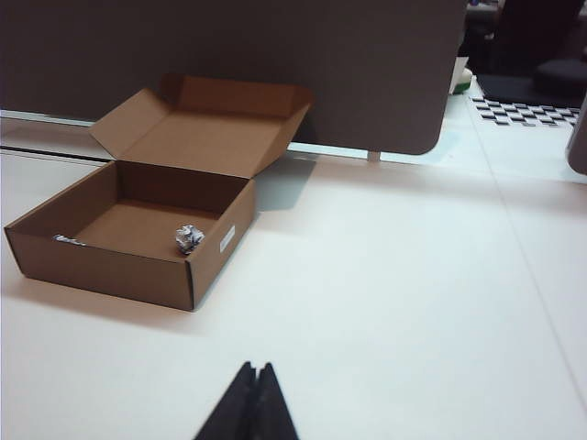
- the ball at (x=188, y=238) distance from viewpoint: 0.487m
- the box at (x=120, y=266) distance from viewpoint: 0.406m
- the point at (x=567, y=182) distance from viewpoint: 0.698m
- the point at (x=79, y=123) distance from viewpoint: 0.858m
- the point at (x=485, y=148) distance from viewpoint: 0.819m
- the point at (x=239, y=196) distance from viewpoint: 0.499m
